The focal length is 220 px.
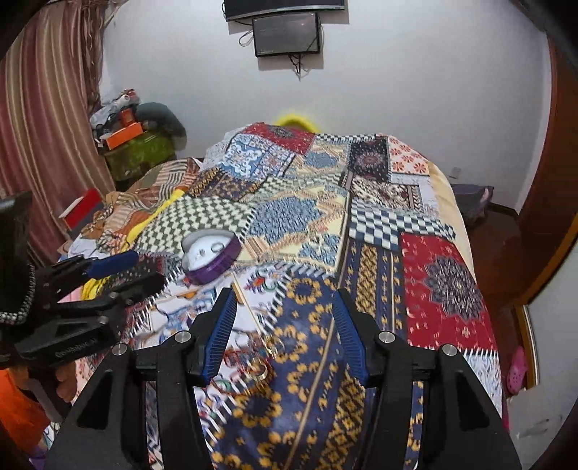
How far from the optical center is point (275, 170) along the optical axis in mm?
620

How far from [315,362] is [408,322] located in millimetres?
118

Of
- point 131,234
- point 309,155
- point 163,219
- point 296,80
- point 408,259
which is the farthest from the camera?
point 296,80

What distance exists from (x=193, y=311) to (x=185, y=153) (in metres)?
1.803

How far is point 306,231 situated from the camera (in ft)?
1.118

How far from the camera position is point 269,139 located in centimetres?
70.9

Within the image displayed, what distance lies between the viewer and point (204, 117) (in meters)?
1.435

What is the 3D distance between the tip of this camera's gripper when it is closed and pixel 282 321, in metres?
0.107

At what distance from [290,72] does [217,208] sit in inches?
46.67

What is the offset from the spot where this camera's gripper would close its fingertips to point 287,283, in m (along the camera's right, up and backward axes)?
(0.006, -0.016, -0.129)

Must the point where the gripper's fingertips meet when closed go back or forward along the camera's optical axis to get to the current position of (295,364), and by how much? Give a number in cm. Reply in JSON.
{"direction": "forward", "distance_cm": 5.1}

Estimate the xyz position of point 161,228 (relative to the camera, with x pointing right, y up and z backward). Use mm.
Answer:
(-252, 21, -421)

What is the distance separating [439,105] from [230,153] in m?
1.346

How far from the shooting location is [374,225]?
33.3 centimetres

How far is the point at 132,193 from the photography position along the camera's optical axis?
3.029 feet

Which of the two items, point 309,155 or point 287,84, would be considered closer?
point 309,155

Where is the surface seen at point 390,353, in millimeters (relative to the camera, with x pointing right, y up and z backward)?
(38, -41, -64)

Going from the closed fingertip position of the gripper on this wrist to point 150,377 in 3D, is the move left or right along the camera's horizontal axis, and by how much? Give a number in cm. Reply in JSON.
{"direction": "left", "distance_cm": 5.0}

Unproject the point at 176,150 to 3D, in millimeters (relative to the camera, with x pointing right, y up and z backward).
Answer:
(-916, 771, -1682)

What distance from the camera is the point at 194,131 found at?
60.26 inches

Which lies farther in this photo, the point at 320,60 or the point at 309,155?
the point at 320,60

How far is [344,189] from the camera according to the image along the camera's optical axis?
454 millimetres

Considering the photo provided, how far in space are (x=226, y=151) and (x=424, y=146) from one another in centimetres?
132.9

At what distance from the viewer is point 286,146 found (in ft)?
2.352

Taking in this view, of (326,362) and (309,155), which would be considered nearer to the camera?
(326,362)

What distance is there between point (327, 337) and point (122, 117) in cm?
169.3

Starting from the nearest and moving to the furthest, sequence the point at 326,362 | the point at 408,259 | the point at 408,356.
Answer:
the point at 408,356
the point at 326,362
the point at 408,259
